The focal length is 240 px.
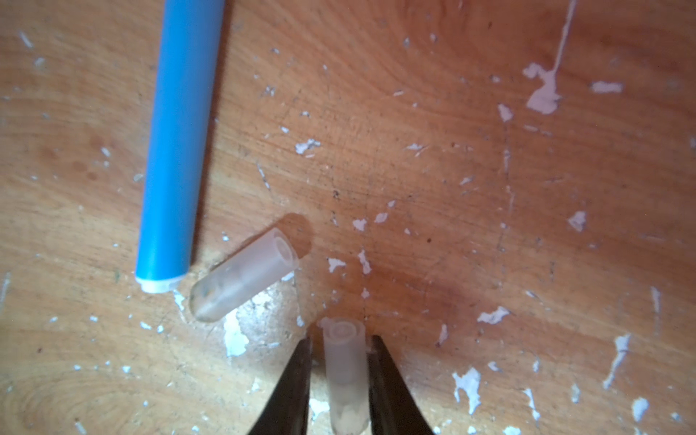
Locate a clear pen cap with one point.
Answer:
(344, 372)

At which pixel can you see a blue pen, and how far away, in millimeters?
[177,150], 77 millimeters

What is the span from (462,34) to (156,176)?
10.9 cm

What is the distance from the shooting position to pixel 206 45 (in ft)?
0.246

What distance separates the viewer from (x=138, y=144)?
0.088 m

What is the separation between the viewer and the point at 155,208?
3.09 inches

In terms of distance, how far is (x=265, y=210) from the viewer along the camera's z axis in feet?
0.297

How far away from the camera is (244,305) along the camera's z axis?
96 mm

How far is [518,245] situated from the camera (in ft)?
0.298

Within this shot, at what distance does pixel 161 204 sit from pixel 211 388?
0.075m

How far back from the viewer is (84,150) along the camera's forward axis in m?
0.089

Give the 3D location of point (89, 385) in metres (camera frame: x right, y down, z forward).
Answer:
(-0.105, 0.069, 0.102)

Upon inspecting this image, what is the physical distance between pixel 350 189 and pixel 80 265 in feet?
0.358

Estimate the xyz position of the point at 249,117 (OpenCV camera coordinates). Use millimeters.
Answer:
(-32, -31, 86)

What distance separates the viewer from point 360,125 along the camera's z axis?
8.6cm
